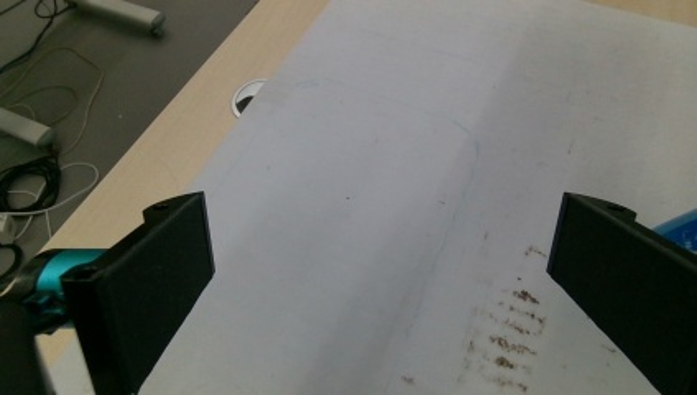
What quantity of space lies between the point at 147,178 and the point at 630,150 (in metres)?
0.407

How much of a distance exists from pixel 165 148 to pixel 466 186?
0.894 ft

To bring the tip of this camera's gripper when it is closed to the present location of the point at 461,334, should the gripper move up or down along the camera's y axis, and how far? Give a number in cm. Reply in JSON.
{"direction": "down", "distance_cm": 8.2}

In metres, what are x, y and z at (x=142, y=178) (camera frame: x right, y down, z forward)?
(-0.186, -0.016, 0.322)

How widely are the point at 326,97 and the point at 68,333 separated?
26.6cm

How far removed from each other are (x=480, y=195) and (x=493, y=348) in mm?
107

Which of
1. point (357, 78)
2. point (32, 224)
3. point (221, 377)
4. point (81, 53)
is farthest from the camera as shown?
point (81, 53)

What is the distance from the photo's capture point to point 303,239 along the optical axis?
0.263 m

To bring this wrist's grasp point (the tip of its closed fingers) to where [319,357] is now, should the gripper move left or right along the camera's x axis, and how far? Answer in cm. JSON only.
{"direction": "left", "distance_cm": 2.8}

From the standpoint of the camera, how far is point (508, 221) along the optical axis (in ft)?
0.848

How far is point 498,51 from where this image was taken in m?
0.331

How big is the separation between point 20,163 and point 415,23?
1.404 metres

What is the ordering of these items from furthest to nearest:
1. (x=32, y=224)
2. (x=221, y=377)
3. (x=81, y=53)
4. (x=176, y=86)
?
(x=81, y=53) > (x=176, y=86) > (x=32, y=224) > (x=221, y=377)

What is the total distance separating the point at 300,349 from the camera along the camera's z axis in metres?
0.229

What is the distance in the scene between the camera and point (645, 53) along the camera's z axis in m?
0.319

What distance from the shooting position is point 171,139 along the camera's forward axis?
33.9 centimetres

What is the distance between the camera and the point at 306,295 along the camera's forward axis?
245 mm

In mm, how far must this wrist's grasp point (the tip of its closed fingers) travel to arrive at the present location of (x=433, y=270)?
149

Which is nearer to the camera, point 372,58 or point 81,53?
point 372,58

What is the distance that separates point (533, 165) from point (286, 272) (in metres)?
0.205

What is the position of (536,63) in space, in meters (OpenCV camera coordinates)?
(0.173, -0.121, 0.322)

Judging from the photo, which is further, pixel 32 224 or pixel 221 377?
pixel 32 224

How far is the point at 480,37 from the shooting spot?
13.40 inches

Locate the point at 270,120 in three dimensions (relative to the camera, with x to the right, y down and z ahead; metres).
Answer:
(-0.067, -0.066, 0.313)

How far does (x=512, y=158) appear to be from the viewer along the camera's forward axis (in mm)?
280

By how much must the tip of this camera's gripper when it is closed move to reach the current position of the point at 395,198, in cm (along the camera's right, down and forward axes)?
(2.6, -0.5, 16.0)

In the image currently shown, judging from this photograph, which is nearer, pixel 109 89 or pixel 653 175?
pixel 653 175
